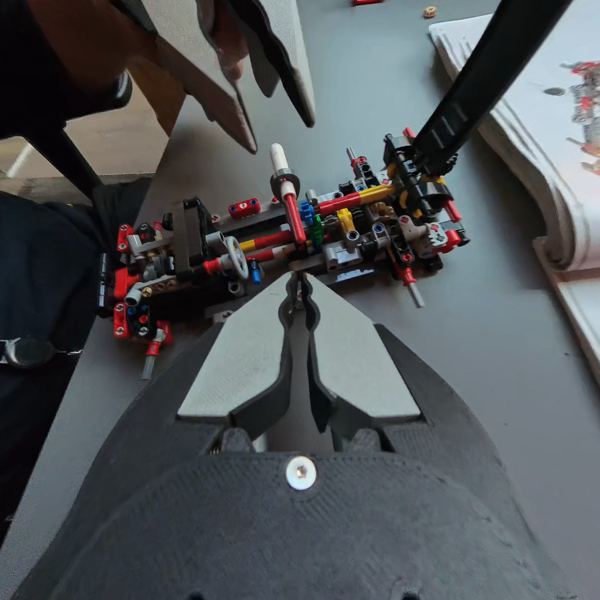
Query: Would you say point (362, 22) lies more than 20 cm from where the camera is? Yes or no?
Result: yes
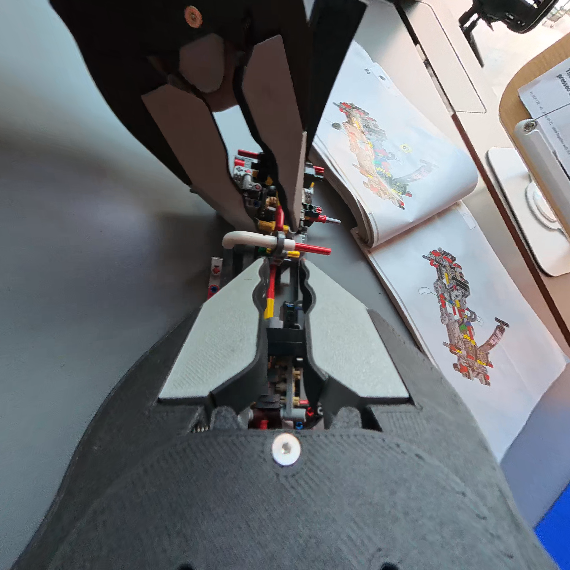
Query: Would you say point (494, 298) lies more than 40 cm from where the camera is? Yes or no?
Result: no
